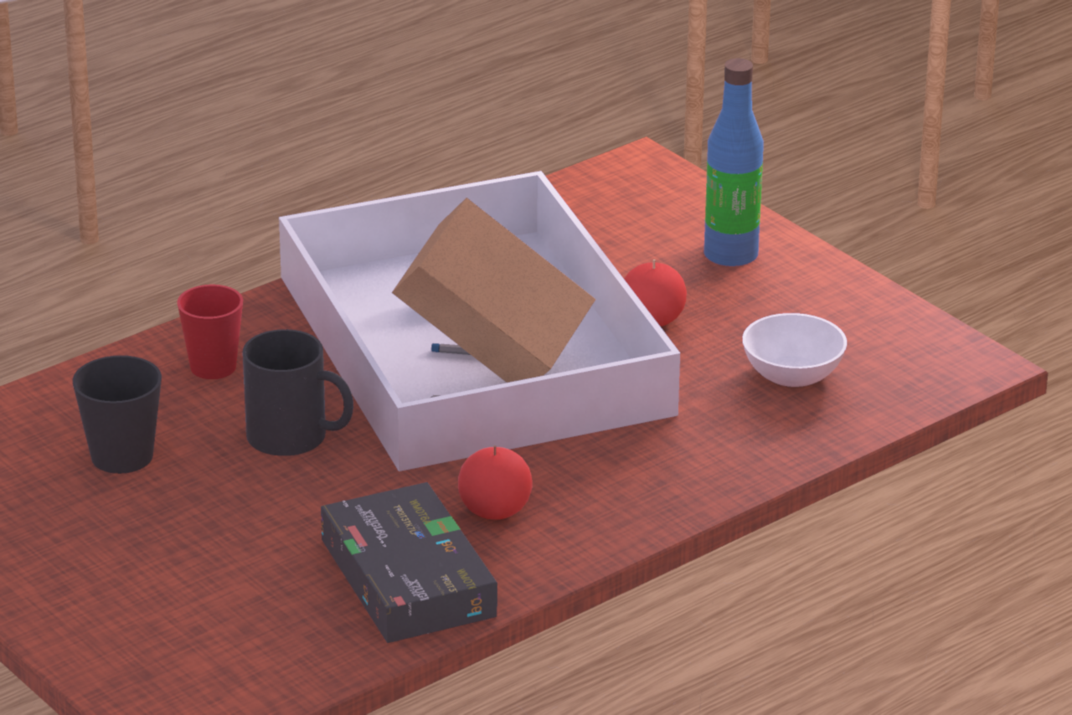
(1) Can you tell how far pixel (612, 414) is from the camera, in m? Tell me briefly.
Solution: Pixel (612, 414) has a depth from the camera of 3.61 m.
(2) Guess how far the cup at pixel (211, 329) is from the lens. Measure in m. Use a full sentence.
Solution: The photo places the cup at pixel (211, 329) at a depth of 3.65 m.
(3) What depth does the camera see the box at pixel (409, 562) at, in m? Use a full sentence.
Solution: The distance between the camera and the box at pixel (409, 562) comes out to 3.34 m.
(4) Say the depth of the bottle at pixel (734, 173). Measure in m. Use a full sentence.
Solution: Measured from the camera, the bottle at pixel (734, 173) is 3.83 m away.
